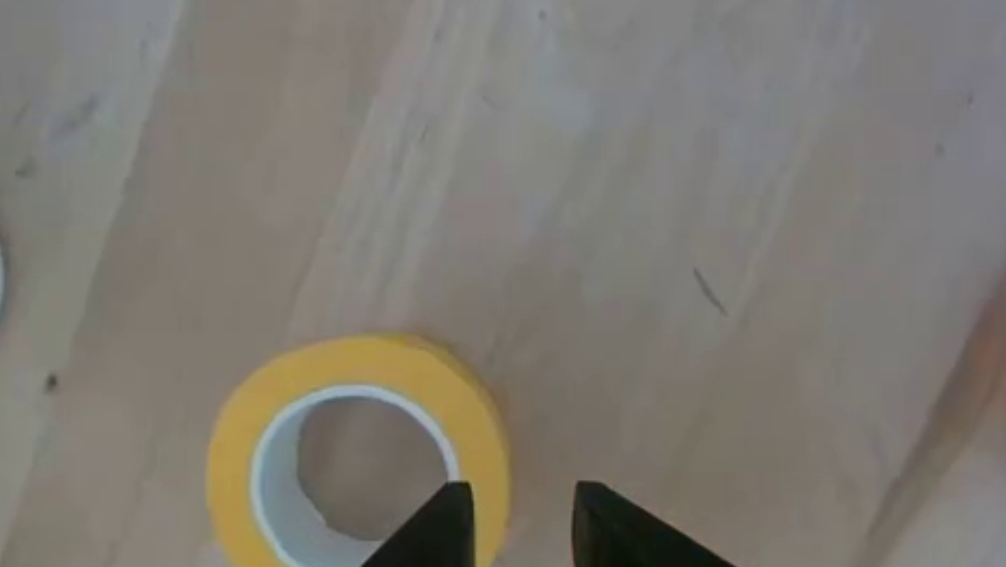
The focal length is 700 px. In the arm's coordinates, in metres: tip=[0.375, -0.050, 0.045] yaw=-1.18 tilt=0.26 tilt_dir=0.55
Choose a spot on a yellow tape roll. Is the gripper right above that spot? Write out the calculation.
Yellow tape roll: at (297, 559)
Going straight down, the gripper lands at: (512, 469)
Error right in the image ~ -0.043 m
Error up in the image ~ -0.019 m
Image right, in the arm's axes = (cos(yaw), sin(yaw)) = (cos(-1.18), sin(-1.18)) = (0.381, -0.925)
Image up, in the arm's axes = (-sin(yaw), cos(yaw)) = (0.925, 0.381)
Move = error right * image right + error up * image up = -0.043 * (0.381, -0.925) + (-0.019) * (0.925, 0.381) = (-0.034, 0.033) m
Target = tip + move = (0.375, -0.050) + (-0.034, 0.033) = (0.341, -0.017) m
Length of the move = sqrt((-0.034)**2 + 0.033**2) = 0.047 m
Lined up (within 0.02 m)? 0.047 >= 0.02, so no
